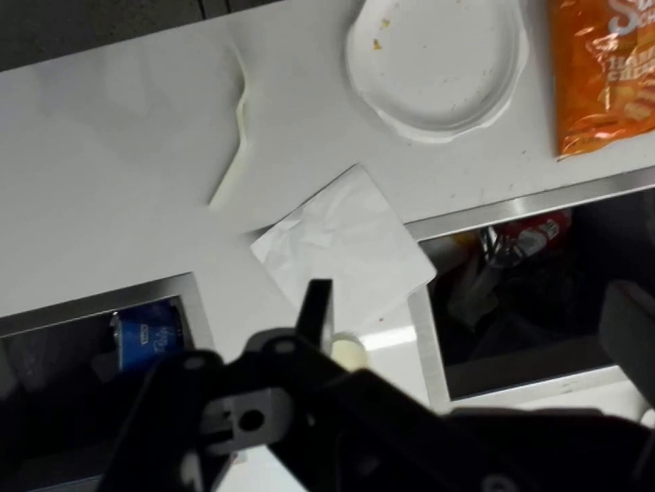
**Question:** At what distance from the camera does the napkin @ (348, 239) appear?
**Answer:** About 43.8 centimeters.

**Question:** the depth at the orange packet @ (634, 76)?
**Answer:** About 35.7 centimeters.

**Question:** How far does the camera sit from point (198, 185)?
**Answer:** About 44.4 centimeters.

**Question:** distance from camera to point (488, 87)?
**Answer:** About 41.0 centimeters.

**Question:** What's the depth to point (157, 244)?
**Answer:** About 45.5 centimeters.

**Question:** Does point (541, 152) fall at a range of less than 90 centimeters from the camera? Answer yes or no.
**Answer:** Yes.

